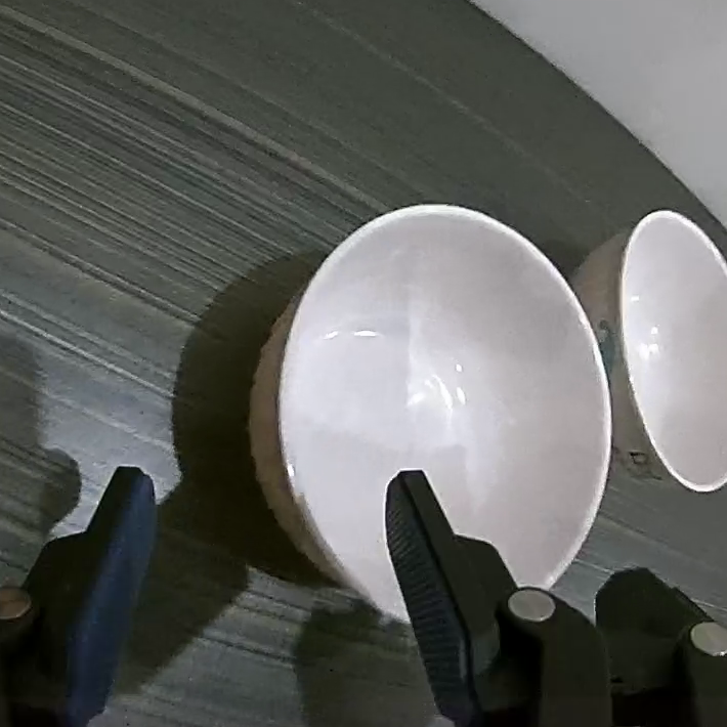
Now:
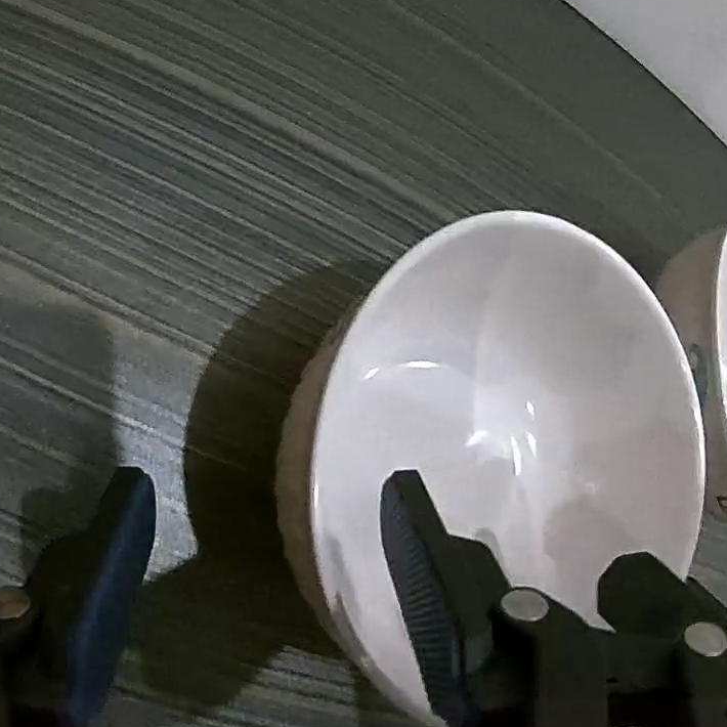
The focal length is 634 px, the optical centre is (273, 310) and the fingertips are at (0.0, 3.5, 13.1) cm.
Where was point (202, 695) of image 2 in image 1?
[184, 614]
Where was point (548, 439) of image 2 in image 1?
[472, 396]
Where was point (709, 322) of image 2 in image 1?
[615, 301]
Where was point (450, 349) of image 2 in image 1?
[389, 319]
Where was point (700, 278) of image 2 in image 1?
[611, 265]
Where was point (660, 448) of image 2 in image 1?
[570, 409]
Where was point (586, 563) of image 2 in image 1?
[506, 508]
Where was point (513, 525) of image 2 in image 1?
[445, 469]
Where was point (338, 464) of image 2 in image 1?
[298, 408]
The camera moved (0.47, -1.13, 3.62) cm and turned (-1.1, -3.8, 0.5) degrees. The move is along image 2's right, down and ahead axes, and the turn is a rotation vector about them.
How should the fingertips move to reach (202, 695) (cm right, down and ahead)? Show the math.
Match in image 1: (184, 614)
Lens distortion: too large to triangulate
Depth ≈ 14.2 cm
Right of the camera ≈ -1.9 cm
Down from the camera ≈ 10.0 cm
From the fingertips = (right, down, depth) − fingertips = (-1.9, 10.0, 14.2) − (0.0, 3.5, 13.1) = (-1.9, 6.5, 1.1) cm
Between the fingers? no
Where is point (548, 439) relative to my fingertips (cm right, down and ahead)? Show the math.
Match in image 1: (472, 396)
Lens distortion: too large to triangulate
Depth ≈ 16.1 cm
Right of the camera ≈ 7.6 cm
Down from the camera ≈ 3.6 cm
From the fingertips = (right, down, depth) − fingertips = (7.6, 3.6, 16.1) − (0.0, 3.5, 13.1) = (7.6, 0.1, 3.0) cm
Between the fingers? no
